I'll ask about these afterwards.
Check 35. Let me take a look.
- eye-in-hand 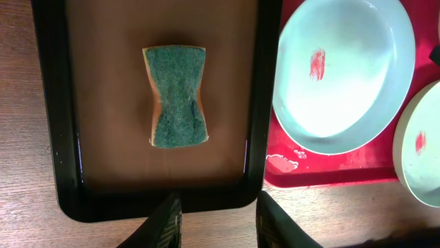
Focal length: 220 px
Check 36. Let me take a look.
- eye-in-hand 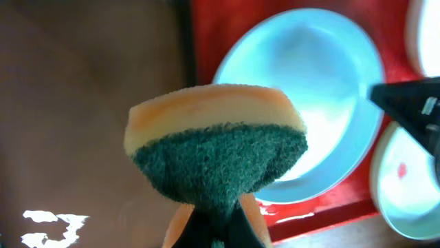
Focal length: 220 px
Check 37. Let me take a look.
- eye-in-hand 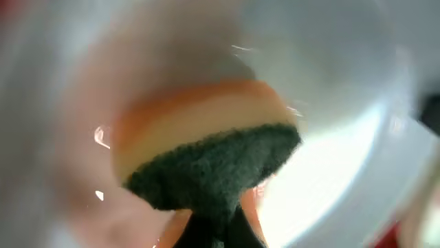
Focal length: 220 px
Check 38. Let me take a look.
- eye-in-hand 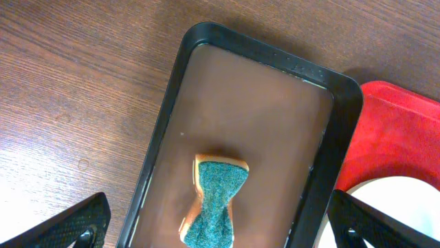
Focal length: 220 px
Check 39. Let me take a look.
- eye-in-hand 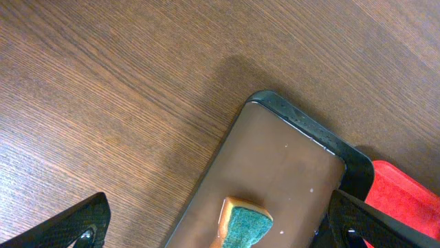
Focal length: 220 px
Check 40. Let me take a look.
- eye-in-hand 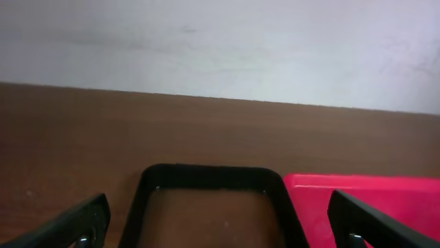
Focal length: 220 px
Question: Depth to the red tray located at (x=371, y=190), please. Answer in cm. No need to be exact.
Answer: 37 centimeters

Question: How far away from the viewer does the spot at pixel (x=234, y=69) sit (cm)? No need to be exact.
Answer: 59 centimeters

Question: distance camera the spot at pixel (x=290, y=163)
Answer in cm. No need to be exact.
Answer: 41 centimeters

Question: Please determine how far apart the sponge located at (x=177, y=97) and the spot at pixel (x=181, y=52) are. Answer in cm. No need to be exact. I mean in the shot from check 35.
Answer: 4 centimeters

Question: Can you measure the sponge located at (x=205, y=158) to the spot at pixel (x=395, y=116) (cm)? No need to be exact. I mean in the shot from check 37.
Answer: 11 centimeters

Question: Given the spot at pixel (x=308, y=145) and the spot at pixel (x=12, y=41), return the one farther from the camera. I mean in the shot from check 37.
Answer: the spot at pixel (x=308, y=145)

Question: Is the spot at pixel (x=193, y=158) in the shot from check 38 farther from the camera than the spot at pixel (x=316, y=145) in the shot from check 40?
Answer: no

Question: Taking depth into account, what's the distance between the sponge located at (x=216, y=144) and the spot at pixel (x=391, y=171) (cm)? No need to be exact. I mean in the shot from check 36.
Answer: 30 centimeters

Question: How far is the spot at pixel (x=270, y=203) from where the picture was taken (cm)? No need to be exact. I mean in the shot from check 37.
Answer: 12 centimeters

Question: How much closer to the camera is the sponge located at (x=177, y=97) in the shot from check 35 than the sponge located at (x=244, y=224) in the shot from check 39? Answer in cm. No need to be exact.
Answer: 4 centimeters

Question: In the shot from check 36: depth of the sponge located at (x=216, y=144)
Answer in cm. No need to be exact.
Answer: 6 centimeters

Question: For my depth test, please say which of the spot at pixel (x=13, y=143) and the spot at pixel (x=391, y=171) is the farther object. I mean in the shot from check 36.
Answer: the spot at pixel (x=391, y=171)

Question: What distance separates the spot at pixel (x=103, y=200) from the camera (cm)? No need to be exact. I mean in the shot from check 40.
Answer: 9 centimeters

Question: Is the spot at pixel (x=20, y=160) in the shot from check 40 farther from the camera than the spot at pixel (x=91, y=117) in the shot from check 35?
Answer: yes

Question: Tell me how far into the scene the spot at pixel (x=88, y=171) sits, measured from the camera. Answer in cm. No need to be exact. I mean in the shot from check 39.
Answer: 23 centimeters

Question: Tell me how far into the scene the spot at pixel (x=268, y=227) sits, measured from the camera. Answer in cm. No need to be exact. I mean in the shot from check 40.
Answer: 28 centimeters

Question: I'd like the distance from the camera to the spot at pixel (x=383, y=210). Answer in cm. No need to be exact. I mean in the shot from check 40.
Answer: 33 centimeters

